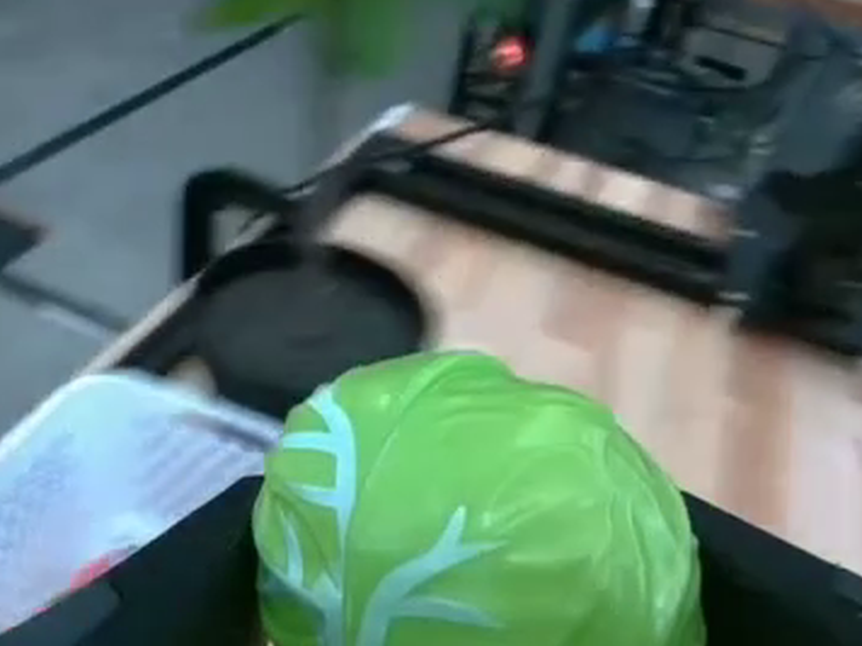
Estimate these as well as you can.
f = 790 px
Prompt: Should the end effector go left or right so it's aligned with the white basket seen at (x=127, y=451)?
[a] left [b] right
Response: [a]

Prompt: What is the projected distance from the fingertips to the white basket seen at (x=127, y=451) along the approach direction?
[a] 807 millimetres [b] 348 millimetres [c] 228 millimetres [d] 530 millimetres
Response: [c]

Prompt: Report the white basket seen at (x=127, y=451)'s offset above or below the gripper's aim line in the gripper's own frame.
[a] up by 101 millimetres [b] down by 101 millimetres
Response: [b]

